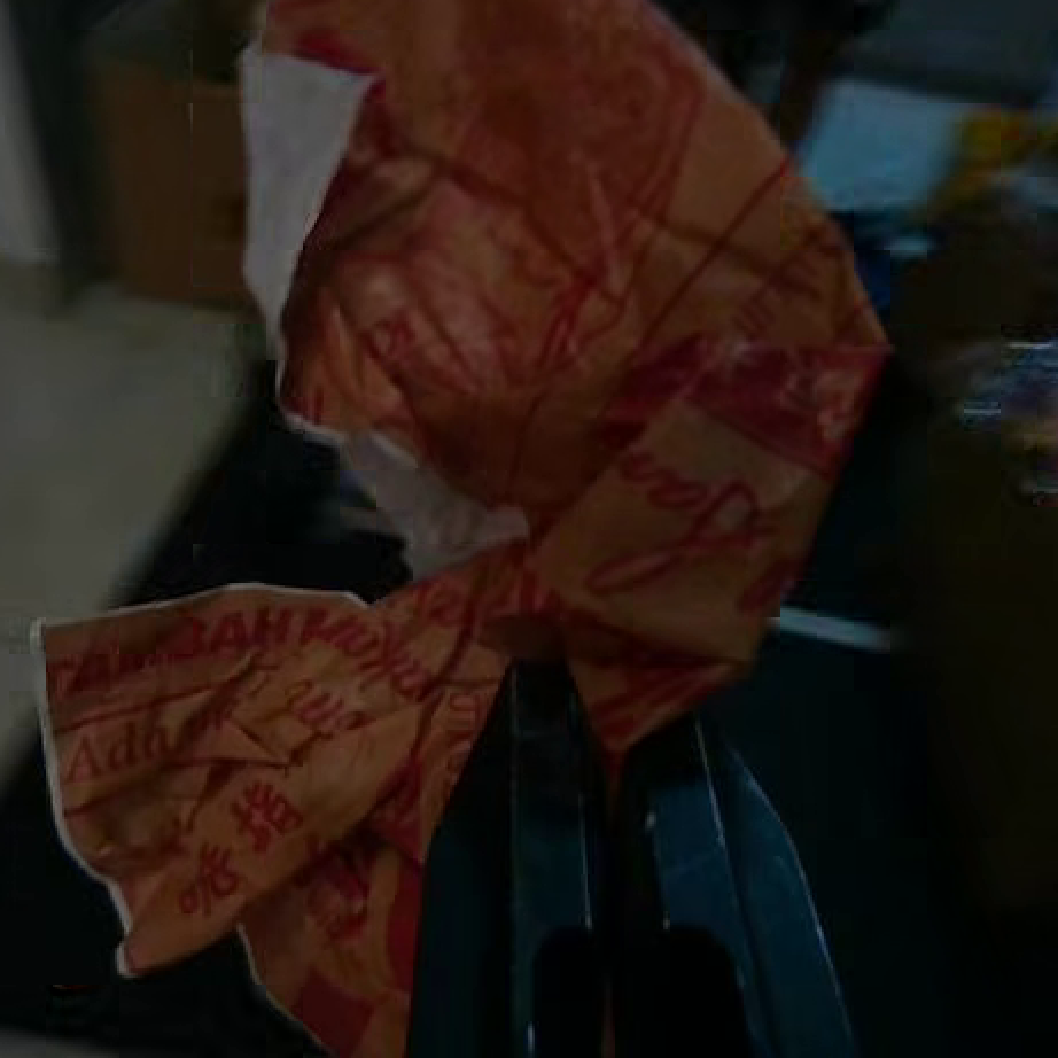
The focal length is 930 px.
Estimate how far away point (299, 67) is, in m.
0.103
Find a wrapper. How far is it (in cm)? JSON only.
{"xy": [533, 441], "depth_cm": 8.8}
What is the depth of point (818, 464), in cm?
7.8
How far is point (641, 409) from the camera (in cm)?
8.2
